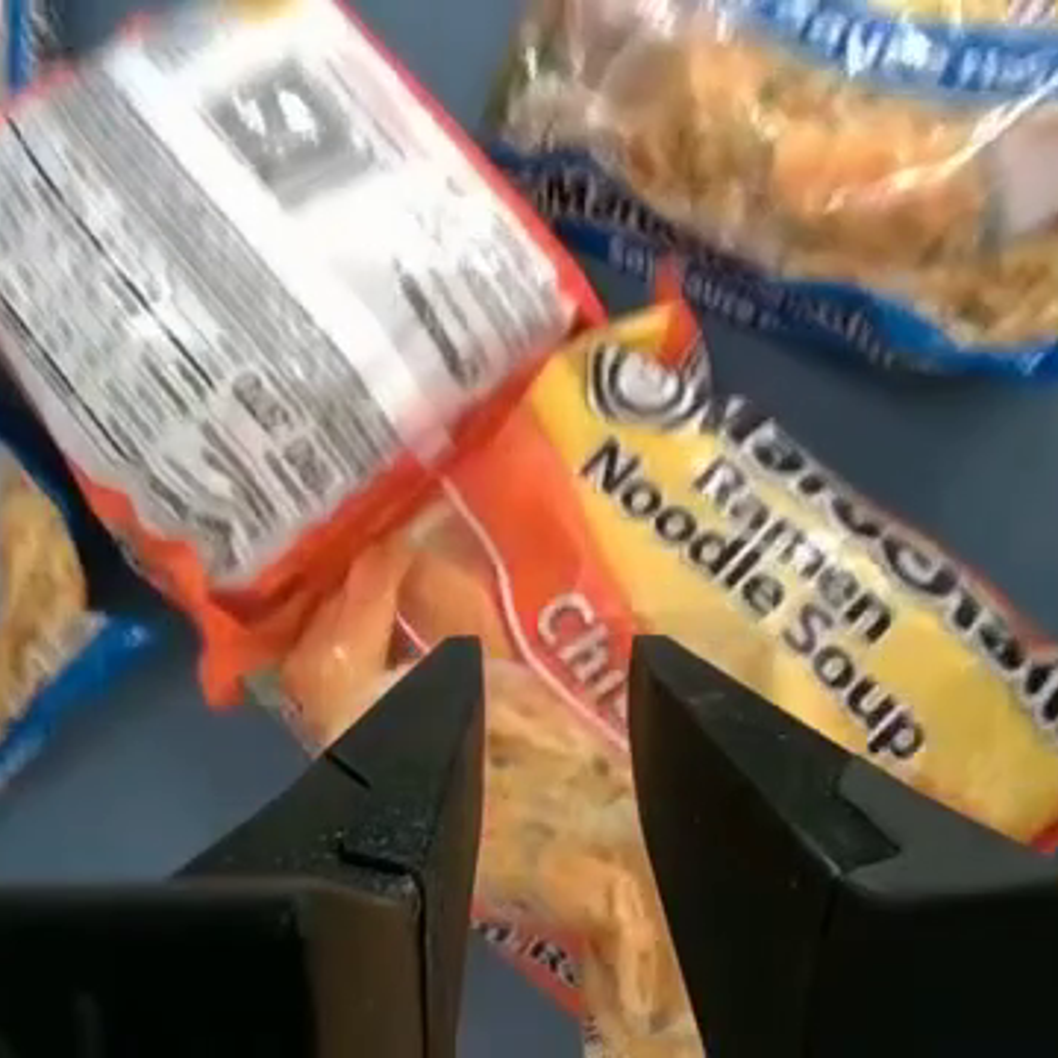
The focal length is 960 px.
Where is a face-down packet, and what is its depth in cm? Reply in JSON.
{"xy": [257, 324], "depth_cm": 18.5}
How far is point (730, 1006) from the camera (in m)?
0.08
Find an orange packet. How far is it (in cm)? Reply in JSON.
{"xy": [786, 636], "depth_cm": 15.5}
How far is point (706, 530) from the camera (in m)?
0.16
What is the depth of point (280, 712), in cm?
18.1
